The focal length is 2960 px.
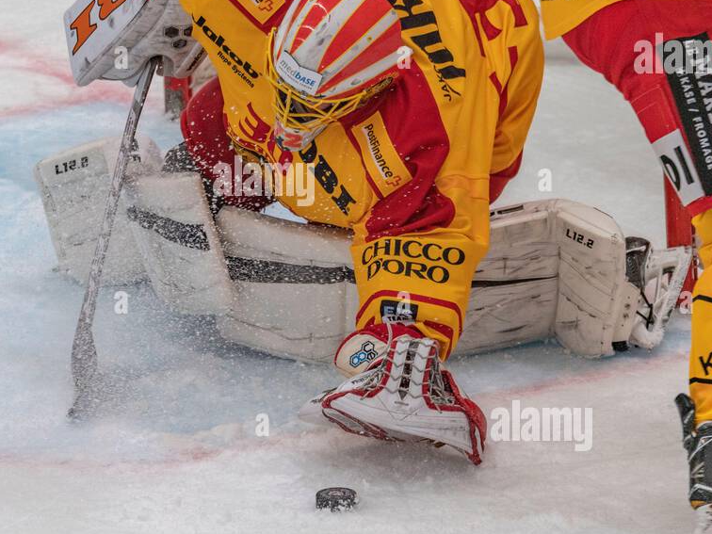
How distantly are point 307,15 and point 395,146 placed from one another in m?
0.27

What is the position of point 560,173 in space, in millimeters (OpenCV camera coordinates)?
(508, -231, 7345)

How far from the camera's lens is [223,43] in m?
5.22

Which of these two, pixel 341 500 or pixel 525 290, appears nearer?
pixel 341 500

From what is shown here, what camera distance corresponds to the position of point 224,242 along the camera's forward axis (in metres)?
5.44

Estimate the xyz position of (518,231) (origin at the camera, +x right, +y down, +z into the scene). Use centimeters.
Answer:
(30, -7, 542)

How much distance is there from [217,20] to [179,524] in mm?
1203

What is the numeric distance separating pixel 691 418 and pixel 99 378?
149 centimetres

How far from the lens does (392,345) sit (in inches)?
177

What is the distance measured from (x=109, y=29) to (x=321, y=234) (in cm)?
61

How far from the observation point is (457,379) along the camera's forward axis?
18.0ft

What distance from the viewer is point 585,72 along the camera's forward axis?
866 cm

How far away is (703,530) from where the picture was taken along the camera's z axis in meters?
3.96

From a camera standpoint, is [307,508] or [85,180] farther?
[85,180]

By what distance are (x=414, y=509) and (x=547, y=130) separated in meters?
3.57

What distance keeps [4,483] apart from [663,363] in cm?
155

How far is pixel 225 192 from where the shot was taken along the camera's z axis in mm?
5724

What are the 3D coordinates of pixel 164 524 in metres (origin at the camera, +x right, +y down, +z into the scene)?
(-0.28, 0.37, 4.28)

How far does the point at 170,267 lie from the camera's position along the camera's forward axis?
17.8 feet

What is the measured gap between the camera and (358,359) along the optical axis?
456 centimetres
